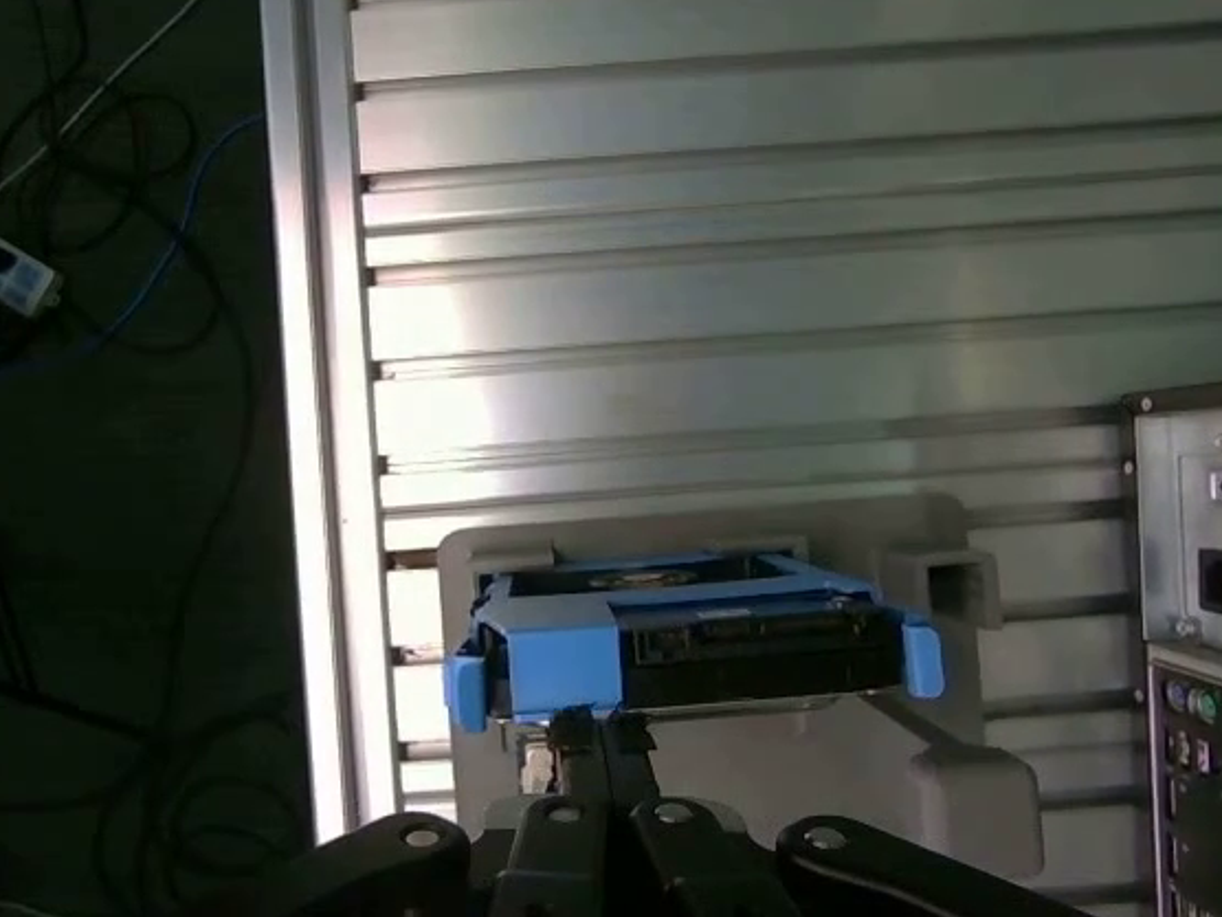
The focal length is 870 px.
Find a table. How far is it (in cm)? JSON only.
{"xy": [711, 231], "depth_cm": 36.7}
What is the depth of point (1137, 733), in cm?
35.6
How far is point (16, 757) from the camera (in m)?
1.19
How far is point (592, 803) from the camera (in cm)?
11.8
